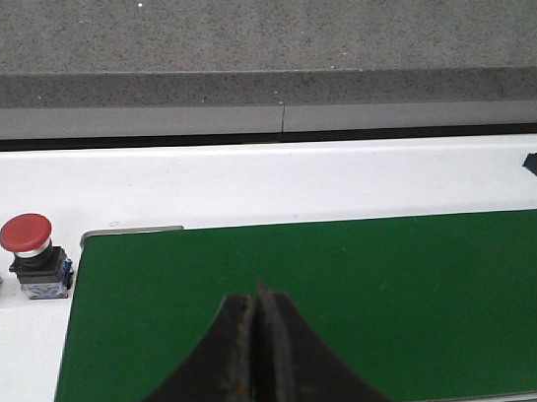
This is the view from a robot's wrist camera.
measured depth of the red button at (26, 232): 37.0cm
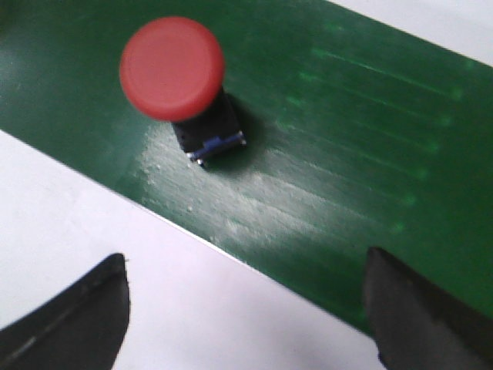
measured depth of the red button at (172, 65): 13.4cm
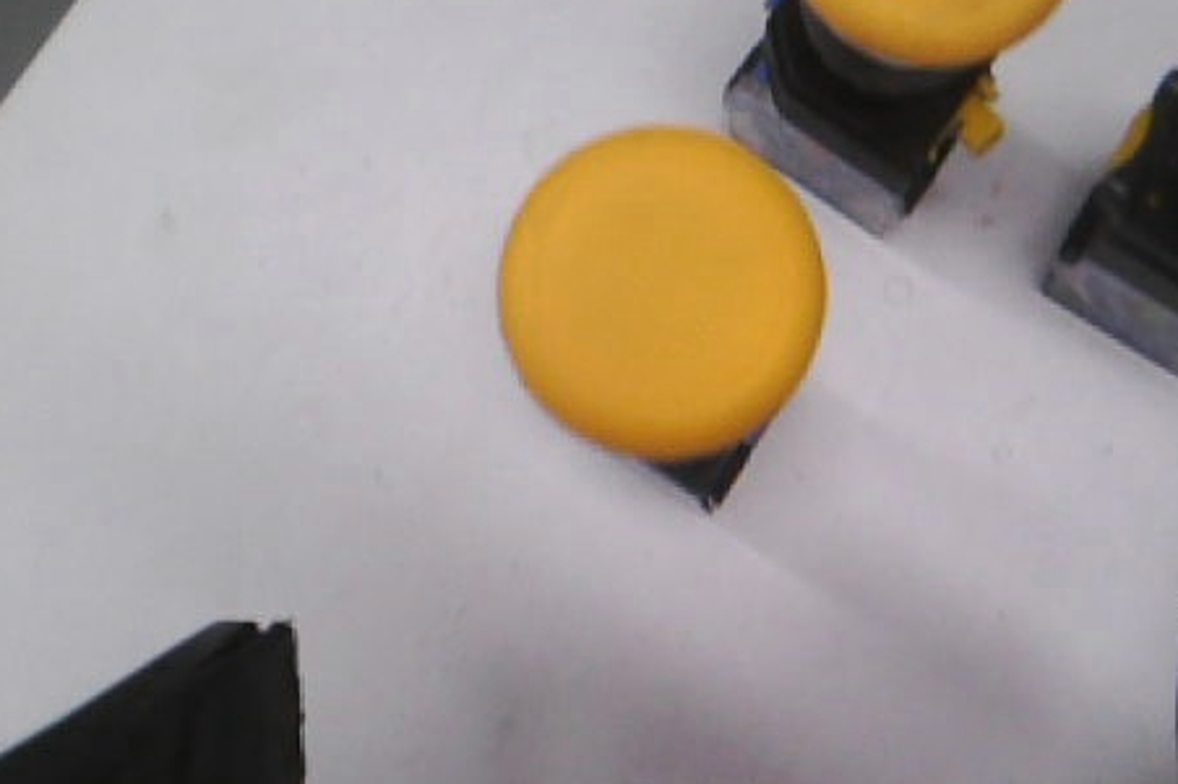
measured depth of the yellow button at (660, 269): 14.6cm
